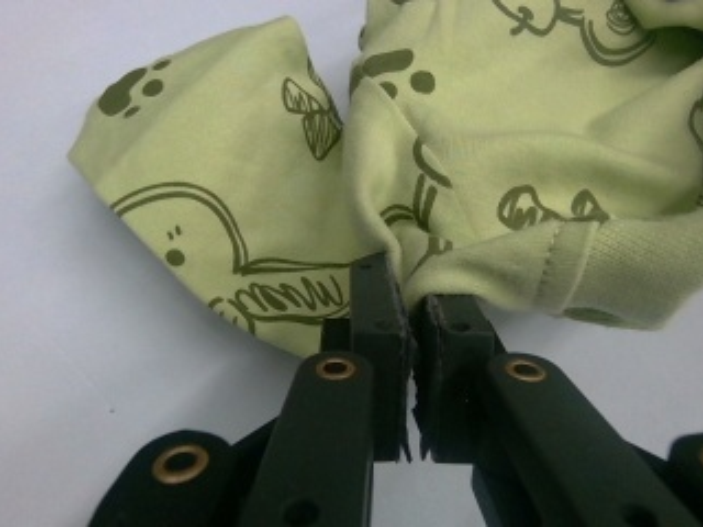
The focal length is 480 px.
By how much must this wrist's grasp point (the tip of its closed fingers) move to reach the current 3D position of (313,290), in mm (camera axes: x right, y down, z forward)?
(-22, 0, 25)

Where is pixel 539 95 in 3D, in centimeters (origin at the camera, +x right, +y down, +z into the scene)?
(5.2, -4.6, 13.0)

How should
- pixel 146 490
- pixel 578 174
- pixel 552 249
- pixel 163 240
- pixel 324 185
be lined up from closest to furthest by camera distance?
1. pixel 146 490
2. pixel 552 249
3. pixel 578 174
4. pixel 163 240
5. pixel 324 185

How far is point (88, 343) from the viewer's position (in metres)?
0.15

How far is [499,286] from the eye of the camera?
95 mm

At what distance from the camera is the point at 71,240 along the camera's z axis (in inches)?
6.89

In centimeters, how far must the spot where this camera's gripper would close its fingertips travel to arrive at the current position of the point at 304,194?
5.7

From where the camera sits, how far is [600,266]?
87 mm

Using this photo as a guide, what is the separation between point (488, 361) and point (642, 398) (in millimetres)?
113

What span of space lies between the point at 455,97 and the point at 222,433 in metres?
0.12

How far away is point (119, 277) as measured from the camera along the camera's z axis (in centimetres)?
16.7

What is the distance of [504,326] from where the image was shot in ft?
0.54

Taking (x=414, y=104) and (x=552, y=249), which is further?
(x=414, y=104)

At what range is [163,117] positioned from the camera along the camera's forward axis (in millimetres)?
141

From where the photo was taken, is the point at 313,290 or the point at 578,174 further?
the point at 313,290

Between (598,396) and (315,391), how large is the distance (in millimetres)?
126

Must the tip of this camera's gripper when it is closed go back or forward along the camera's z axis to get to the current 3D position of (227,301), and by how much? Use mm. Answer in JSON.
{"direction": "forward", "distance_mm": 23}

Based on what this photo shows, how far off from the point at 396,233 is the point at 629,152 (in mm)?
63

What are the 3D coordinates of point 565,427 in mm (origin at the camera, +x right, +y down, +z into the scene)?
(27, 21, 59)

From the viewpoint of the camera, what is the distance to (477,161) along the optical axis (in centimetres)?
11.1

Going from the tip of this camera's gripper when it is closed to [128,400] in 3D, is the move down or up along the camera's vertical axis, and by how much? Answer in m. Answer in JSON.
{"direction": "down", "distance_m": 0.034}

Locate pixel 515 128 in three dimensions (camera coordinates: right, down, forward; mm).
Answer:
(42, -35, 122)

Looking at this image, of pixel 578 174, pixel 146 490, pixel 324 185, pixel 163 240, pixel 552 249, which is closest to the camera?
pixel 146 490

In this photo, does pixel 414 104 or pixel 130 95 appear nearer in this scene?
pixel 414 104

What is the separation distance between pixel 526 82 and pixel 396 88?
3.8 centimetres

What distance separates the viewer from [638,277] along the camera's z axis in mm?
85

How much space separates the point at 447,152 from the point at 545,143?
0.076 feet
